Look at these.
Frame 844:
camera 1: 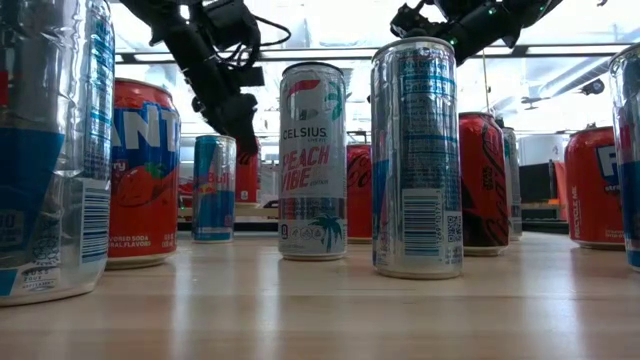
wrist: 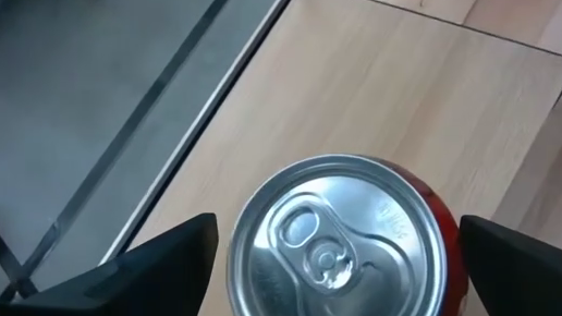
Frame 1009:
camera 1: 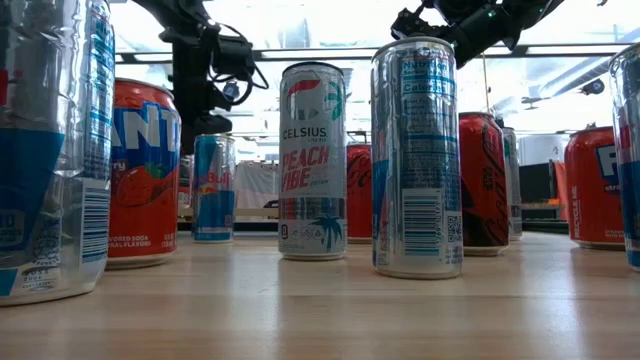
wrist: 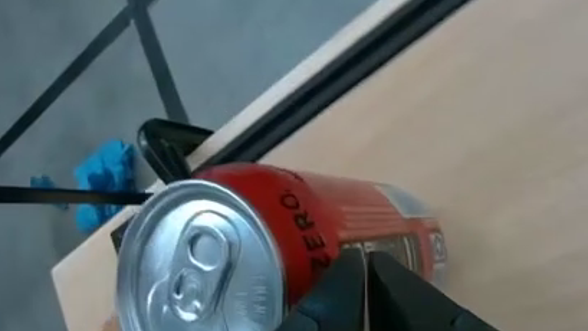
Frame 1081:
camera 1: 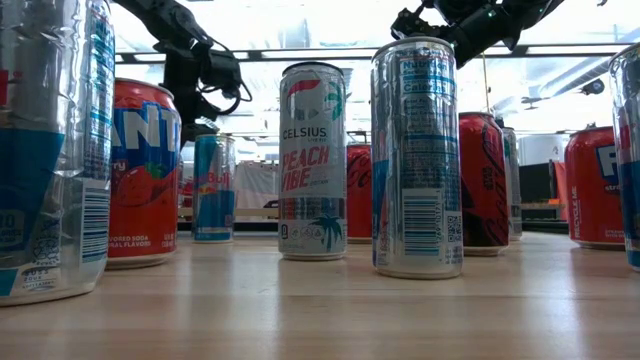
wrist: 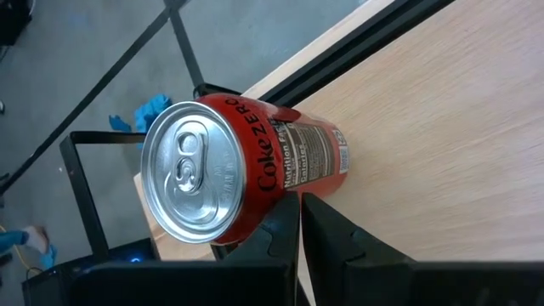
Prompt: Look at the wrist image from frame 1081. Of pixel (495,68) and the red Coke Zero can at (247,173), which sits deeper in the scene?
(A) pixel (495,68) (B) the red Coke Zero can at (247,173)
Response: (A)

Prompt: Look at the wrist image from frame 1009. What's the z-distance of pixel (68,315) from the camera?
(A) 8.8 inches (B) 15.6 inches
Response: (B)

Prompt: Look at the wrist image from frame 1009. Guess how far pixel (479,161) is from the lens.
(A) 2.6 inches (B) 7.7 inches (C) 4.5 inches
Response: (B)

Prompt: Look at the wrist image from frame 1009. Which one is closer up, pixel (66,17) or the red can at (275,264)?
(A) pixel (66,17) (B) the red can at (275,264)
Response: (B)

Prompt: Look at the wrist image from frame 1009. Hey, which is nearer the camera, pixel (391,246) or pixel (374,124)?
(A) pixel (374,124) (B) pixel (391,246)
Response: (B)

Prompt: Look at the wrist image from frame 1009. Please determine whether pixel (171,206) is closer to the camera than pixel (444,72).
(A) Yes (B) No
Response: (A)

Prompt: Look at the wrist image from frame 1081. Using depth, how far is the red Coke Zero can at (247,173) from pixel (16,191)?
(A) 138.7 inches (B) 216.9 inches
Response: (A)

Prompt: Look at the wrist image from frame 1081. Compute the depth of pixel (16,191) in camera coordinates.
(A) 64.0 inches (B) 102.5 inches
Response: (B)

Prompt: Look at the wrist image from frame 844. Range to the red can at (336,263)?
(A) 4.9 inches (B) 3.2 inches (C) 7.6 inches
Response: (B)

